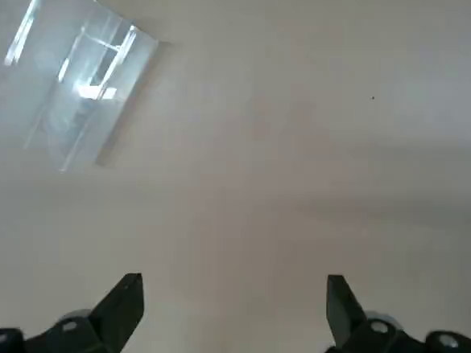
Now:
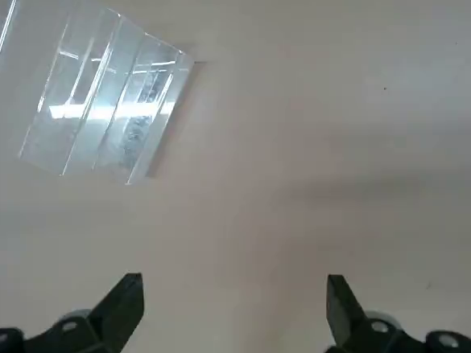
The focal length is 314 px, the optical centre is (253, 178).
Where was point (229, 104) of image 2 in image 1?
[187, 93]
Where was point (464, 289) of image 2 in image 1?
hidden
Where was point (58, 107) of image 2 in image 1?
out of view
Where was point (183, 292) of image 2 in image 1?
hidden
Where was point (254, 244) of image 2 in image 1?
[200, 253]
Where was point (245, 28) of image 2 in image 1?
[213, 8]
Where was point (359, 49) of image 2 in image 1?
[341, 47]
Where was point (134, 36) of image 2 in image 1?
[82, 1]
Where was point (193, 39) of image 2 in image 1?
[153, 14]
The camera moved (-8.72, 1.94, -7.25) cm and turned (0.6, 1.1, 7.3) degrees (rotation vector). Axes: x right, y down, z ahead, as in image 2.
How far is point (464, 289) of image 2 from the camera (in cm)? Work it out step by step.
Match in image 1: hidden, so can't triangulate
Estimated depth ≈ 60.7 cm
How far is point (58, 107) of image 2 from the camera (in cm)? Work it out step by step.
Match in image 1: out of view, so can't triangulate
Estimated depth ≈ 48.7 cm
